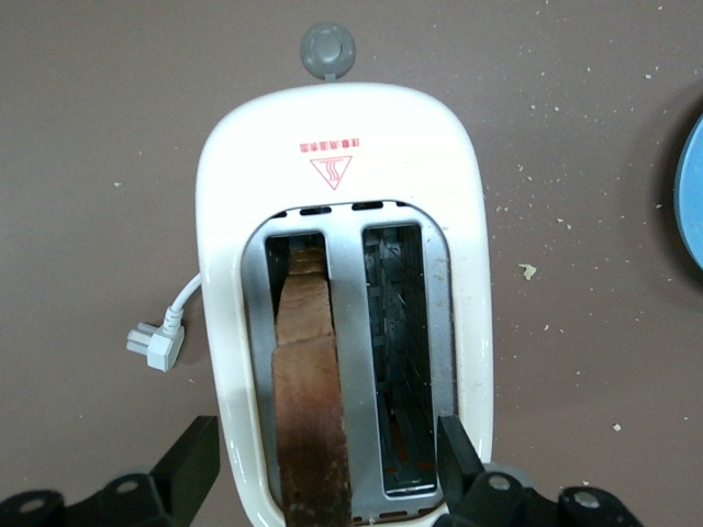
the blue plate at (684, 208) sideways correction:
0.267 m right
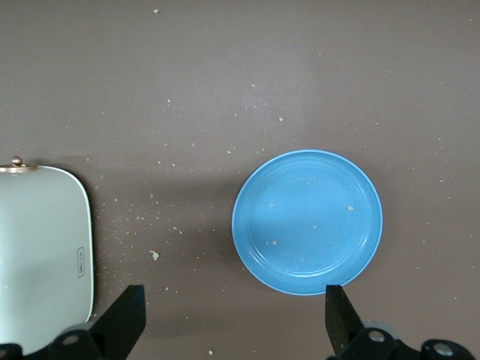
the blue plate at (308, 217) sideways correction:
0.083 m right
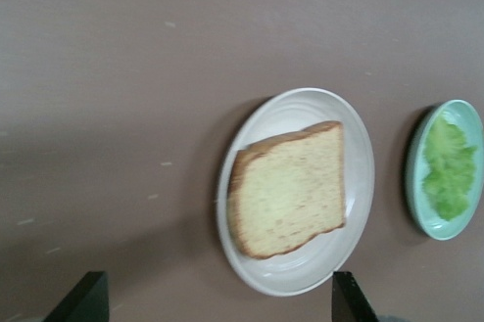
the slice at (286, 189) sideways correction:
0.048 m right
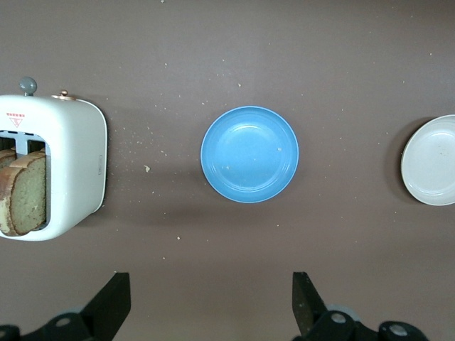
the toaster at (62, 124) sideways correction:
0.234 m left
